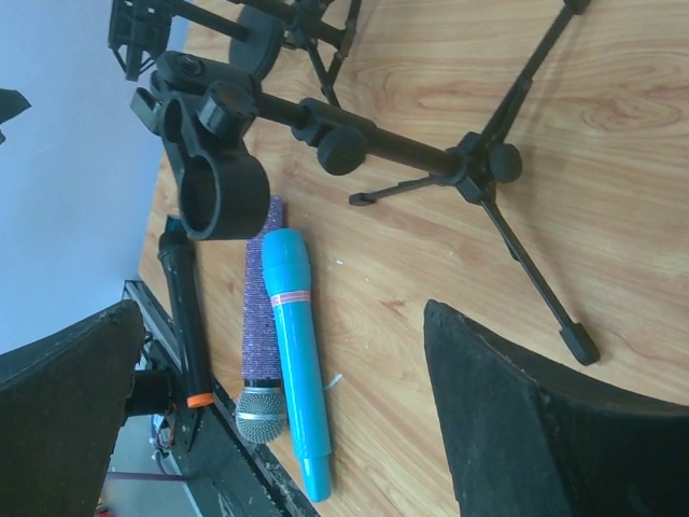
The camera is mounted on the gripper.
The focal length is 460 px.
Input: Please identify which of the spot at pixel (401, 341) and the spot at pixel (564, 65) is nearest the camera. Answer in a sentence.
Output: Comparing the spot at pixel (401, 341) and the spot at pixel (564, 65), the smaller distance from the camera belongs to the spot at pixel (564, 65).
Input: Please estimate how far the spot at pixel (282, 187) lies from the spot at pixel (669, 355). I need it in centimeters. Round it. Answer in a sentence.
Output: The 3D distance between the spot at pixel (282, 187) and the spot at pixel (669, 355) comes to 36 centimetres.
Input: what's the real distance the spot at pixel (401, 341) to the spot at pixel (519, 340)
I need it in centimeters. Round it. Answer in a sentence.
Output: From the spot at pixel (401, 341) to the spot at pixel (519, 340) it is 9 centimetres.
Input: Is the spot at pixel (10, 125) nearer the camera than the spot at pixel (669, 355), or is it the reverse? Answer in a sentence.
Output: Checking the spot at pixel (10, 125) against the spot at pixel (669, 355), the one with less depth is the spot at pixel (669, 355).
